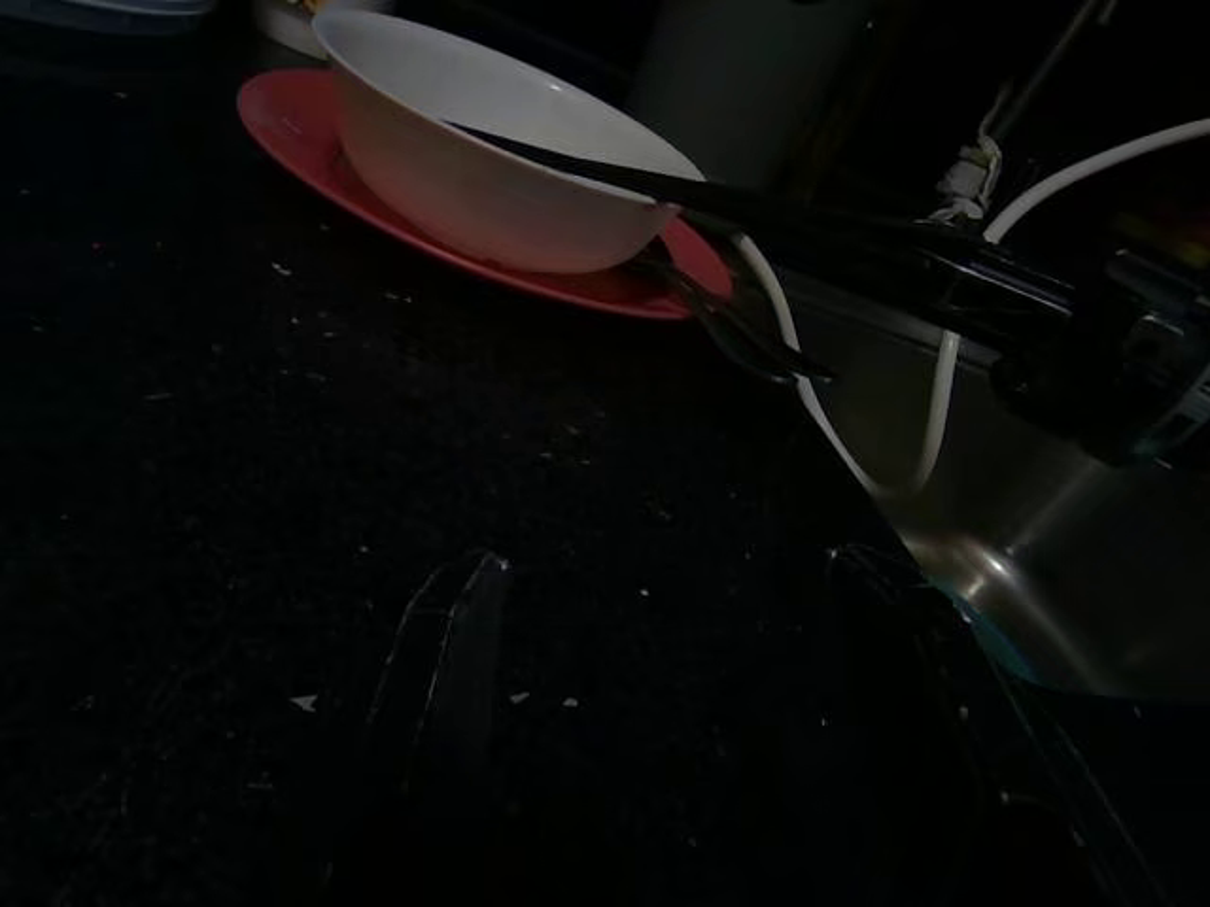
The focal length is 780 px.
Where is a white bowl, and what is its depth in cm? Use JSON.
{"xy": [477, 208], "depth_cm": 25.8}
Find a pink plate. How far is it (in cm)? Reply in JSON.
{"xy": [288, 104], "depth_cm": 30.1}
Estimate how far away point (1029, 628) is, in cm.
57.1
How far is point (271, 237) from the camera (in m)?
0.25
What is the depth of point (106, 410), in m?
0.16
